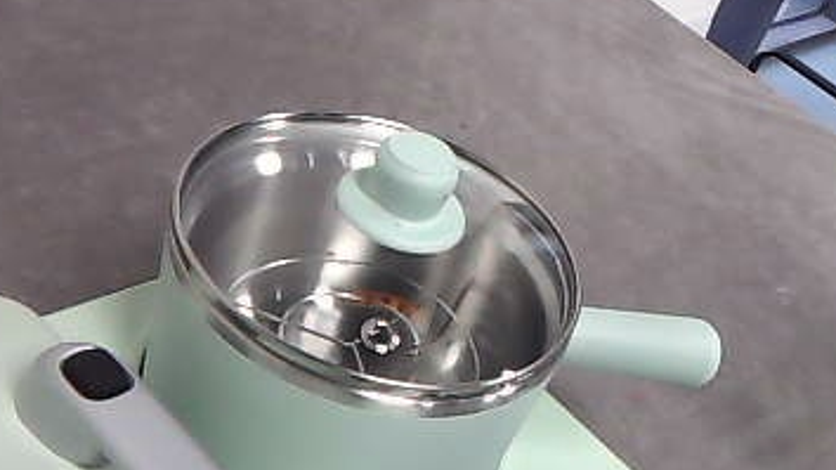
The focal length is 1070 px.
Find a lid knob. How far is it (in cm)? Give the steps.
Pixel: (397, 201)
Endpoints: (401, 133), (401, 249)
Size in the image = 249 - 133 = 116 px
Physical size ≈ 4.2 cm
Depth = focal length · physical size / size in the image = 1070 · 4.2 / 116 = 38.7 cm
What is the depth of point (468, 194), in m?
0.450
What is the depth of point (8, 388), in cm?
36.6
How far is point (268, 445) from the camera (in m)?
0.368
